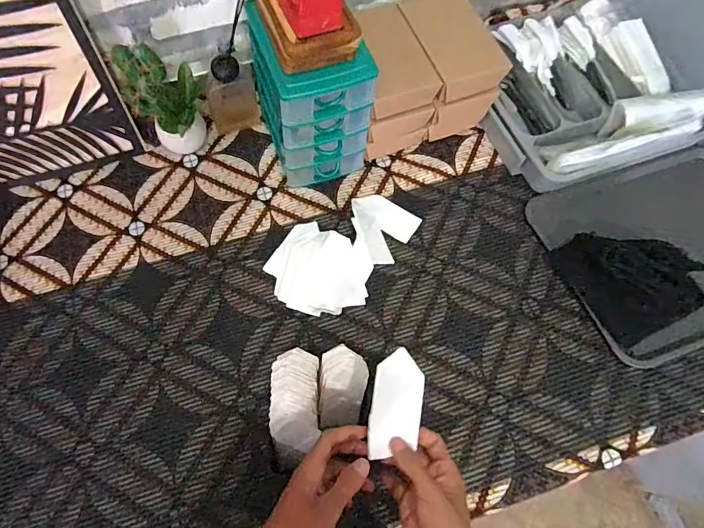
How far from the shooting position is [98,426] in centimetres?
56.8

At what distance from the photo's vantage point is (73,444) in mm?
557

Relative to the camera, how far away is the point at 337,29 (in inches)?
21.36

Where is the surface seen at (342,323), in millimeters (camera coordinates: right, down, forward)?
(-15, 85, 639)

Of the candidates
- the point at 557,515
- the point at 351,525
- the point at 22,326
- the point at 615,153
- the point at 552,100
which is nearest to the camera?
the point at 351,525

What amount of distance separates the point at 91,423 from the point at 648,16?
121.8 cm

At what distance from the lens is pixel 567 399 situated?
62.1cm

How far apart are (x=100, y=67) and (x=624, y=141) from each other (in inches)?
31.55

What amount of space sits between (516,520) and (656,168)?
1.074 meters

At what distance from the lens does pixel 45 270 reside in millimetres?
655

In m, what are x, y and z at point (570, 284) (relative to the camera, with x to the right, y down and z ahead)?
(0.317, 0.029, 0.681)

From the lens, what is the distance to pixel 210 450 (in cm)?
56.2

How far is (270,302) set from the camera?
651 mm

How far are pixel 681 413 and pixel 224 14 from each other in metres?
0.867

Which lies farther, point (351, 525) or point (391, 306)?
point (391, 306)

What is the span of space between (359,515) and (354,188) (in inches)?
18.90

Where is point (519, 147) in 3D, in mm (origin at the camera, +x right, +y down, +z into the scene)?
(268, -189, 745)

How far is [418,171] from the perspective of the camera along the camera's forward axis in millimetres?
776

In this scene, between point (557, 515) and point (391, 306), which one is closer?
point (391, 306)

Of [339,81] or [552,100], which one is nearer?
[339,81]

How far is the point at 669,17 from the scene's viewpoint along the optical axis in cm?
90.3

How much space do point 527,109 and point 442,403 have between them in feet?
1.743

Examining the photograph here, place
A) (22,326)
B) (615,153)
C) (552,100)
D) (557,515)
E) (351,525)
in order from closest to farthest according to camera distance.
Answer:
(351,525)
(22,326)
(615,153)
(552,100)
(557,515)
